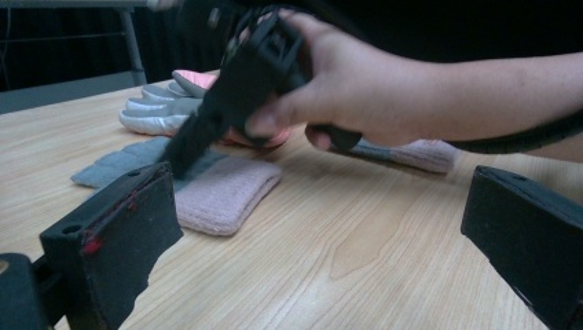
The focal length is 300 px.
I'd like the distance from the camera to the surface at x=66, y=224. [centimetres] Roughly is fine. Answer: 6 centimeters
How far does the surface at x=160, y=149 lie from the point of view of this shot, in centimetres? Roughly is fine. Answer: 28 centimeters
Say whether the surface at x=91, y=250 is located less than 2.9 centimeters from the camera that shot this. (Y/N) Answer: N
